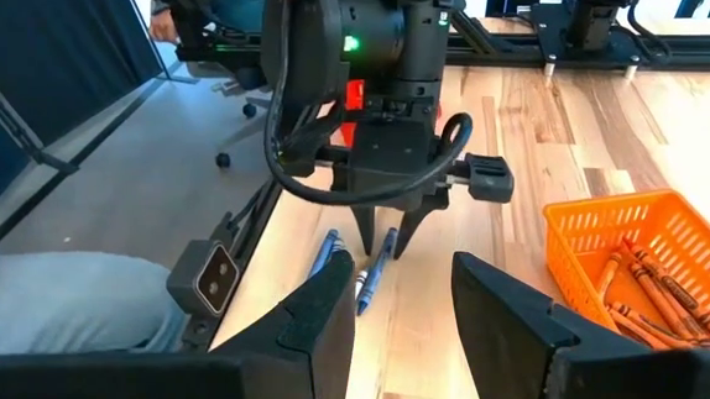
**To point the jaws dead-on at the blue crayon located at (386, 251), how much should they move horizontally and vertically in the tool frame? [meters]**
0.003 right, 0.114 down

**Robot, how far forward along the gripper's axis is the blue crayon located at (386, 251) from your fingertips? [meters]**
0.224

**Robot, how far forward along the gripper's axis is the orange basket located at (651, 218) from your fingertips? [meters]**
0.208

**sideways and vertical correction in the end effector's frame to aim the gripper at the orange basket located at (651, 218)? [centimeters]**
22.1 right, 7.4 down

